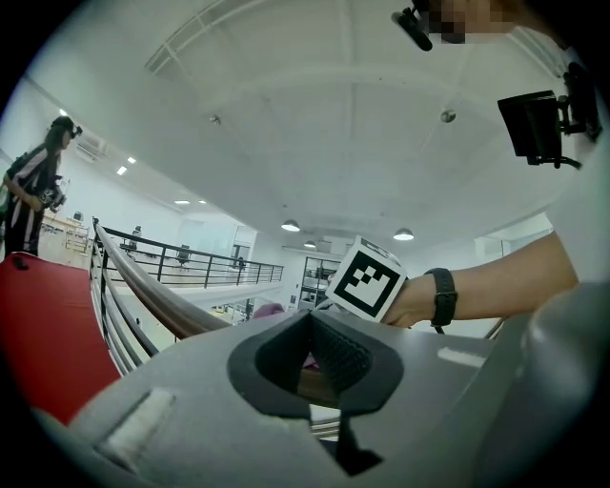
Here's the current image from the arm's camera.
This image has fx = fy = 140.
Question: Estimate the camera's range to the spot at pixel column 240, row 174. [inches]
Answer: Around 135.4 in

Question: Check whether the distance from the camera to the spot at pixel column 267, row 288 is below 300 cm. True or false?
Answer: False

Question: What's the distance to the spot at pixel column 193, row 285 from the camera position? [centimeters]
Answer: Around 286.8 cm

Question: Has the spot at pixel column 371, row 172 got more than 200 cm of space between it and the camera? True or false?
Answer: True

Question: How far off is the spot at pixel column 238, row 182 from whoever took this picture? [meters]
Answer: Around 3.480 m

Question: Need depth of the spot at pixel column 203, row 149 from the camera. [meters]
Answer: Around 2.240 m

